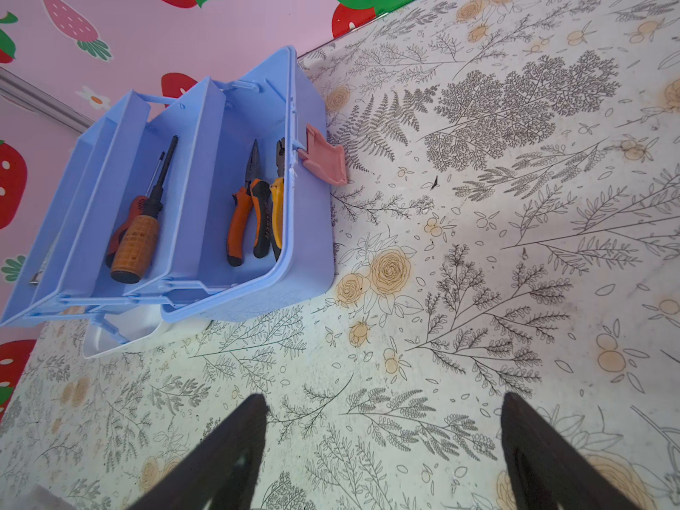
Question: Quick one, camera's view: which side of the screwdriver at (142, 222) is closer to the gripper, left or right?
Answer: Right

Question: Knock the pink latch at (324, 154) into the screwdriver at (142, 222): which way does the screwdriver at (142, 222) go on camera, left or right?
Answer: Left

